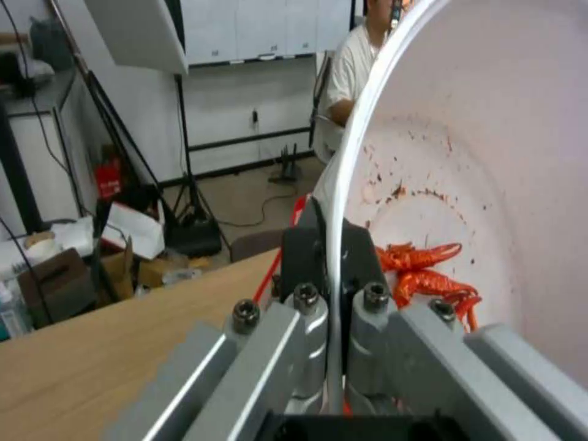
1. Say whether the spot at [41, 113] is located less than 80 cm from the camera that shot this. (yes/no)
No.
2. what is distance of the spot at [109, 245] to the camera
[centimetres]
About 158.6 cm from the camera.
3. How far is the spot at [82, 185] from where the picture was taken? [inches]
Looks like 65.4 in.
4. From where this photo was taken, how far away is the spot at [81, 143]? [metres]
Around 1.814 m.
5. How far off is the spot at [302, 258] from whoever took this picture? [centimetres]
It's roughly 12.1 cm from the lens.
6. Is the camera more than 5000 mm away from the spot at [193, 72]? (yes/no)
No.
